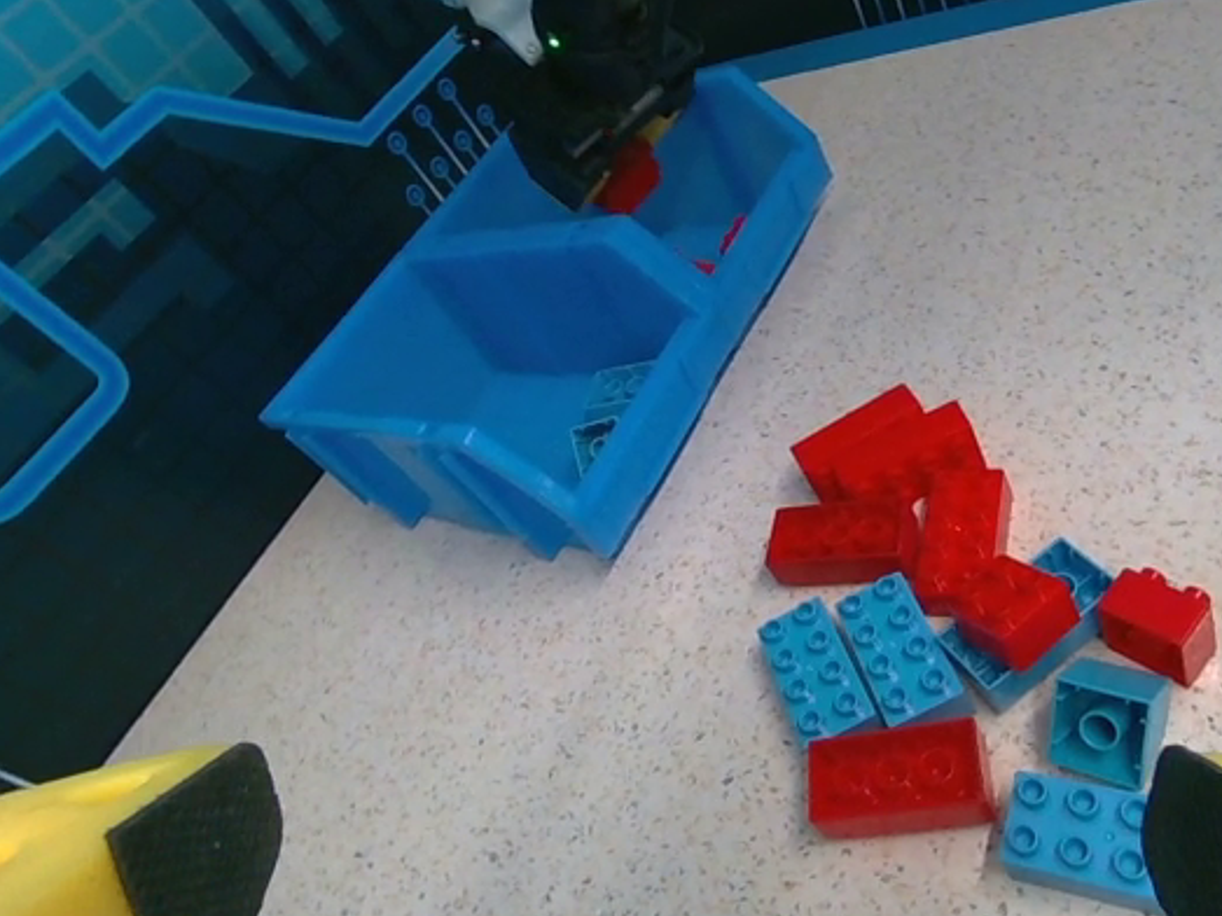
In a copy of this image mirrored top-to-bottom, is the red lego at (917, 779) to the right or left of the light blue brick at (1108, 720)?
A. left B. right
A.
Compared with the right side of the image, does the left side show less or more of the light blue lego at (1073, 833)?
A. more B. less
B.
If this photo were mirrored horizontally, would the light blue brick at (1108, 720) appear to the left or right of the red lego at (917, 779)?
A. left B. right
A.
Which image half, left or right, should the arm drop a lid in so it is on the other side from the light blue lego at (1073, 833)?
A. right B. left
B.
